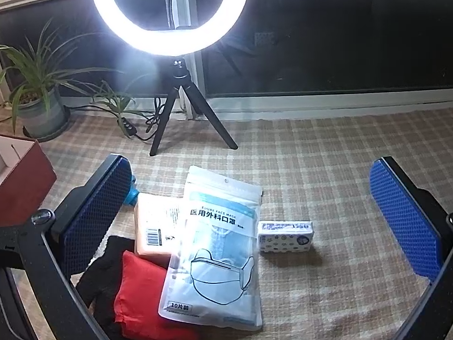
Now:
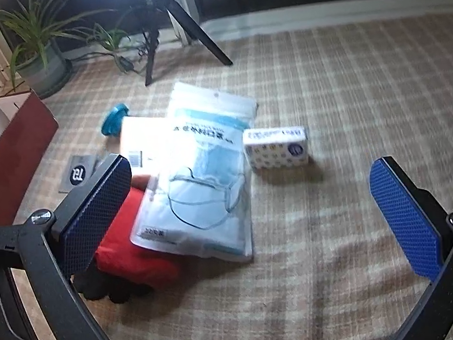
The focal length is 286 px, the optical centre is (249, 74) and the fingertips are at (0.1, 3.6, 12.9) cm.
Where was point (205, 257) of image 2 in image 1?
[222, 327]
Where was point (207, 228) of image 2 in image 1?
[226, 303]
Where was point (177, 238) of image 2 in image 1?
[200, 312]
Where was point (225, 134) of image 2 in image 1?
[237, 220]
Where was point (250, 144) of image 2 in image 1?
[264, 234]
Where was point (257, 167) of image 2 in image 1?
[265, 251]
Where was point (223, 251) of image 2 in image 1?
[238, 322]
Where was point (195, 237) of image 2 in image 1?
[215, 311]
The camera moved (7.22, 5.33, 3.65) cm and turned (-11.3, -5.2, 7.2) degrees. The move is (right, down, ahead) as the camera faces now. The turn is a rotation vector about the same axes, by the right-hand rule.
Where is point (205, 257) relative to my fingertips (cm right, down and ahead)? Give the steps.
In image 1: (222, 327)
Lens distortion: too large to triangulate
Estimated depth ≈ 25.2 cm
Right of the camera ≈ -4.6 cm
Down from the camera ≈ 19.2 cm
From the fingertips = (right, down, depth) - fingertips = (-4.6, 19.2, 25.2) - (0.1, 3.6, 12.9) = (-4.7, 15.6, 12.3) cm
If I closed now, would that point be between the fingertips? no
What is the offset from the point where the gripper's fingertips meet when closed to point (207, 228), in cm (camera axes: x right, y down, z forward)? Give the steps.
In image 1: (226, 303)
Lens distortion: too large to triangulate
Estimated depth ≈ 26.3 cm
Right of the camera ≈ -4.3 cm
Down from the camera ≈ 15.9 cm
From the fingertips = (right, down, depth) - fingertips = (-4.3, 15.9, 26.3) - (0.1, 3.6, 12.9) = (-4.4, 12.3, 13.4) cm
If I closed now, would that point be between the fingertips? no
